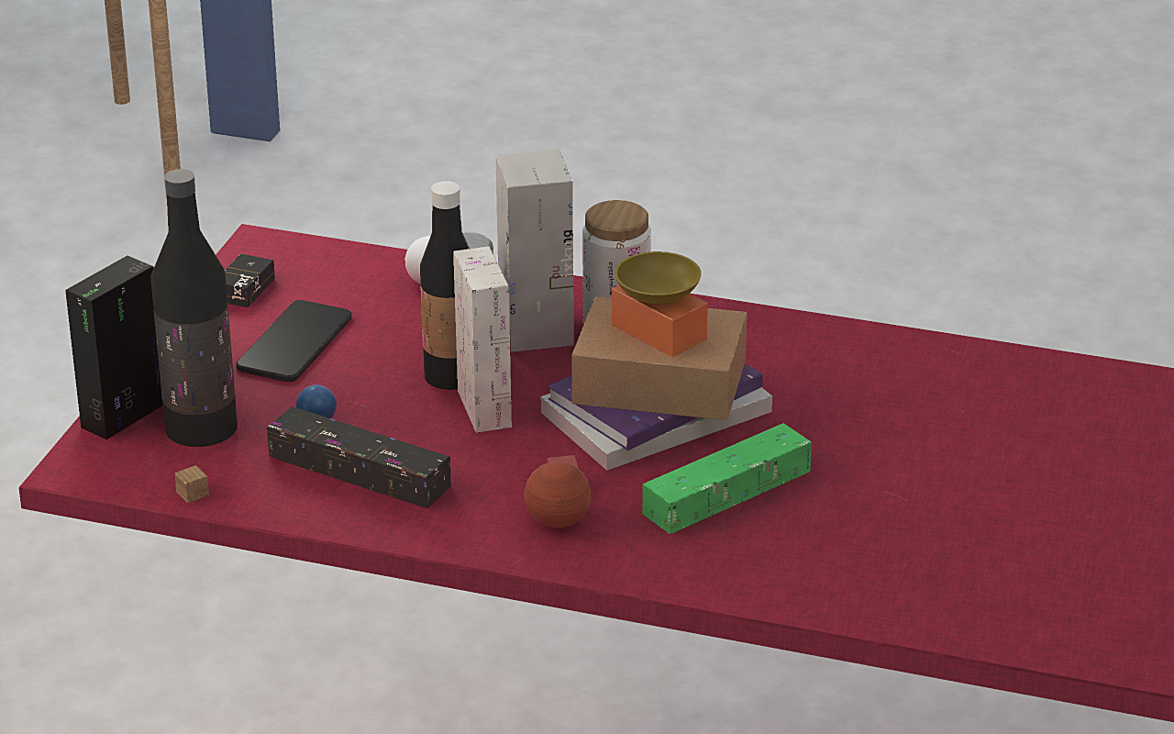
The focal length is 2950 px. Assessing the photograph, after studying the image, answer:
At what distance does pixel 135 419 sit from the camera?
3.123 meters

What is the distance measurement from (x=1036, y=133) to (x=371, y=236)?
3.860 feet

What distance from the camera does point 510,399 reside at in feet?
10.154

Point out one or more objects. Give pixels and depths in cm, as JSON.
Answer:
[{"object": "phone", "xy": [293, 340], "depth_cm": 325.0}]

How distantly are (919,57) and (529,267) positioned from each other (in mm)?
2274

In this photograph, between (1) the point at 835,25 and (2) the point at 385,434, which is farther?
(1) the point at 835,25

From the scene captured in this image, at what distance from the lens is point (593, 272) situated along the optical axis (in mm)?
3220

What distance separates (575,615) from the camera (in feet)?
12.795

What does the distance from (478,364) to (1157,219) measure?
204.5cm

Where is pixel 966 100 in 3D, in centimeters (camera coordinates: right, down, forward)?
(66.6, -46.8, 517.1)

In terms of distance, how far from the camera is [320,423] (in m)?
3.053

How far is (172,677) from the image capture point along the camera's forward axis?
3.790 meters

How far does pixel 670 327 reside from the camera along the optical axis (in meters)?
3.026

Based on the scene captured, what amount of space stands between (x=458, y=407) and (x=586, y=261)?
0.224 metres

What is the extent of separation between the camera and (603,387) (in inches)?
120.59

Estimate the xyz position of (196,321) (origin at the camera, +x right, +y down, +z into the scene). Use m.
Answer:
(-0.398, -0.046, 3.006)

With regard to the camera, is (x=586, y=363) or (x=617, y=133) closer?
(x=586, y=363)

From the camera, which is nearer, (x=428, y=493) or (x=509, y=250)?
(x=428, y=493)
